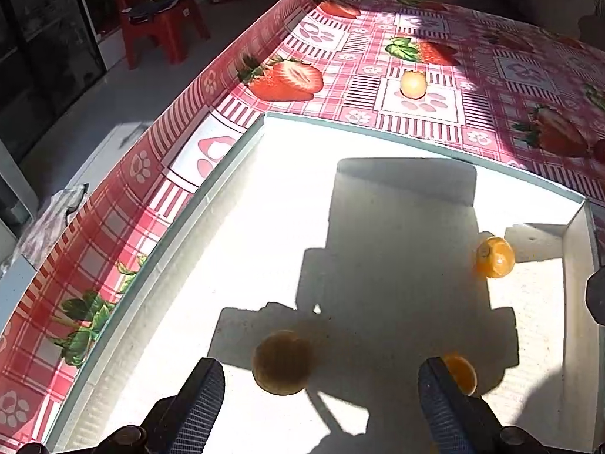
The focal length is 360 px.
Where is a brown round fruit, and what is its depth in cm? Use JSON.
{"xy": [283, 363], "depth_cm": 13.7}
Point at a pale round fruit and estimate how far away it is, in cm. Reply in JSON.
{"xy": [413, 84], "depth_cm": 27.0}
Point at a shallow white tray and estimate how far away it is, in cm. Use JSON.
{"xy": [224, 174], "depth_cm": 19.1}
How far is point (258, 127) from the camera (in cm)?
20.8
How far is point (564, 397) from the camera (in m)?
0.136
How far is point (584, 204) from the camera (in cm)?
16.6
